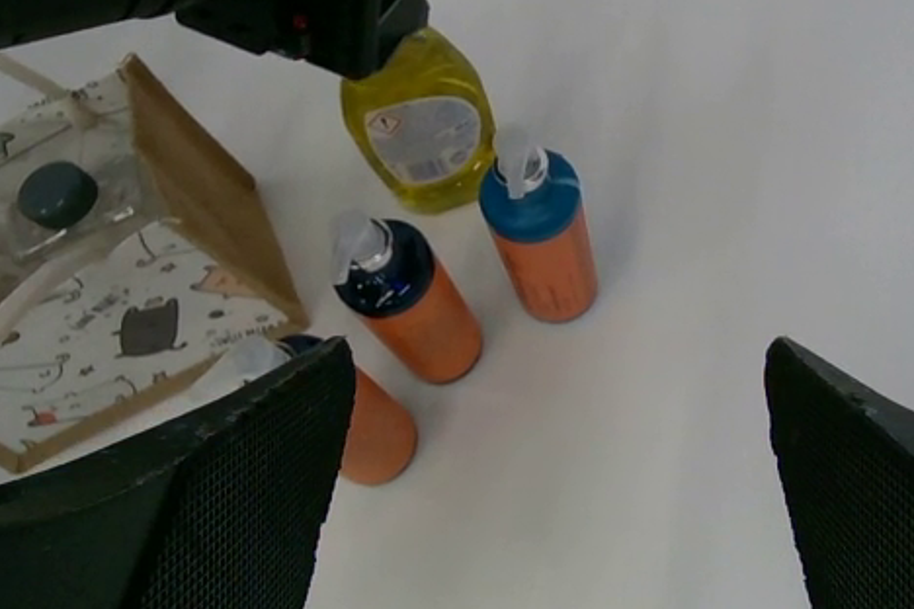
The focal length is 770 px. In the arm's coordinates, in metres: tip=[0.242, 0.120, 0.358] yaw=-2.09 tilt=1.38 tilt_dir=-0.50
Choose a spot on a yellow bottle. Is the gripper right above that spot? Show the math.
Yellow bottle: at (420, 121)
Going straight down, the gripper lands at: (623, 563)
Offset right in the image: about -0.116 m
Offset up in the image: about 0.251 m
Image right, in the arm's axes = (cos(yaw), sin(yaw)) = (cos(-2.09), sin(-2.09)) = (-0.496, -0.868)
Image up, in the arm's axes = (-sin(yaw), cos(yaw)) = (0.868, -0.496)
Move = offset right * image right + offset up * image up = -0.116 * (-0.496, -0.868) + 0.251 * (0.868, -0.496) = (0.275, -0.024) m
Goal = tip + move = (0.242, 0.120) + (0.275, -0.024) = (0.517, 0.096) m
Length of the move = sqrt(0.275^2 + (-0.024)^2) = 0.276 m
Lined up (within 0.02 m)? 0.276 >= 0.02, so no
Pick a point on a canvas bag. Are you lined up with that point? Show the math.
Canvas bag: at (155, 301)
Going straight down, the gripper lands at: (623, 563)
Offset right in the image: about -0.275 m
Offset up in the image: about 0.141 m
Image right, in the arm's axes = (cos(yaw), sin(yaw)) = (cos(-2.09), sin(-2.09)) = (-0.496, -0.868)
Image up, in the arm's axes = (-sin(yaw), cos(yaw)) = (0.868, -0.496)
Move = offset right * image right + offset up * image up = -0.275 * (-0.496, -0.868) + 0.141 * (0.868, -0.496) = (0.259, 0.169) m
Goal = tip + move = (0.242, 0.120) + (0.259, 0.169) = (0.501, 0.289) m
Length of the move = sqrt(0.259^2 + 0.169^2) = 0.309 m
Lined up (within 0.02 m)? 0.309 >= 0.02, so no
